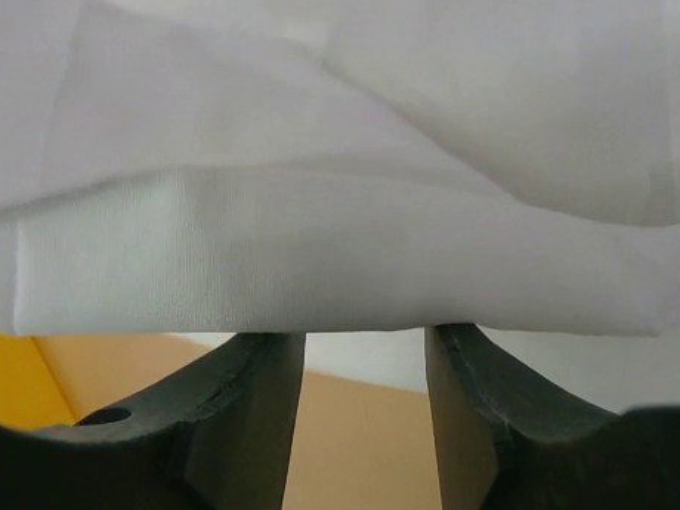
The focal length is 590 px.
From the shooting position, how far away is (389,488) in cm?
28.1

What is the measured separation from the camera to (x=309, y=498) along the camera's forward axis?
0.329 m

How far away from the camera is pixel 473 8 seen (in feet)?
0.583

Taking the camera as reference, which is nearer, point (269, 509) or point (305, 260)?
point (269, 509)

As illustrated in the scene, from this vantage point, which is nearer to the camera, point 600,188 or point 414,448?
point 600,188

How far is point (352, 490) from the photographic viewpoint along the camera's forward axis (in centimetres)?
30.1

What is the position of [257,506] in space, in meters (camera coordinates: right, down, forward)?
(-0.013, 0.039, 0.093)

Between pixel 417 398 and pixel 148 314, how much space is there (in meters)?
0.144

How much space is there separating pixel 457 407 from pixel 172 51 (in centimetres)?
24.9

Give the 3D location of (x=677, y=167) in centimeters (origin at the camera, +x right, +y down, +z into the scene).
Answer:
(9.2, -2.4, 15.2)

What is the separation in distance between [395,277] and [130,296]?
6.2 centimetres

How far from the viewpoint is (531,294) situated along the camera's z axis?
0.457ft

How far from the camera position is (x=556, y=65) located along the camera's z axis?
166mm

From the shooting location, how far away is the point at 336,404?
287mm

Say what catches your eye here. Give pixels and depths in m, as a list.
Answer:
- shirt [352, 271]: 0.128 m

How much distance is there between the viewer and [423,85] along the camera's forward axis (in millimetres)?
197

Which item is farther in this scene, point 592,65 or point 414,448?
point 414,448

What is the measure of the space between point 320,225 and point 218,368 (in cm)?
4.8
